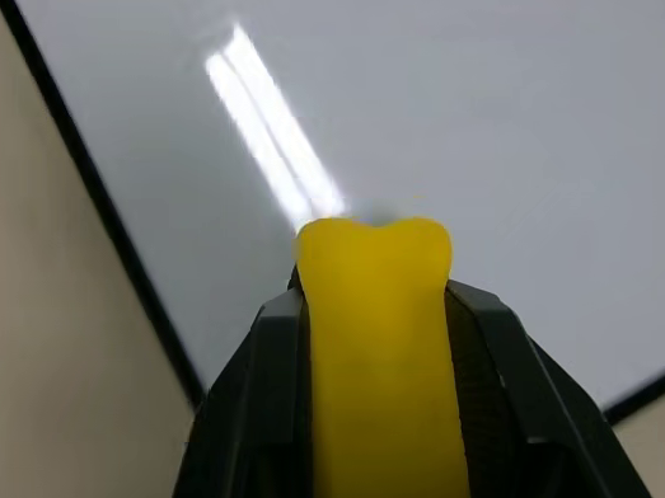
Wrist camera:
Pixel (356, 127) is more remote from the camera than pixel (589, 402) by 5.3 cm.
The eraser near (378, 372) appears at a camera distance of 8.3 cm.
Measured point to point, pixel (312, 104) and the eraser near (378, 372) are 6.7 cm apart.
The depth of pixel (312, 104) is 12.0 cm.
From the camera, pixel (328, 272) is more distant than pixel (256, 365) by 2.1 cm.
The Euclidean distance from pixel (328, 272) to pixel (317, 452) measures 3.1 cm.
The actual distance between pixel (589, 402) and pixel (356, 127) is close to 7.8 cm.
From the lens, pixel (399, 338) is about 8.6 cm away.
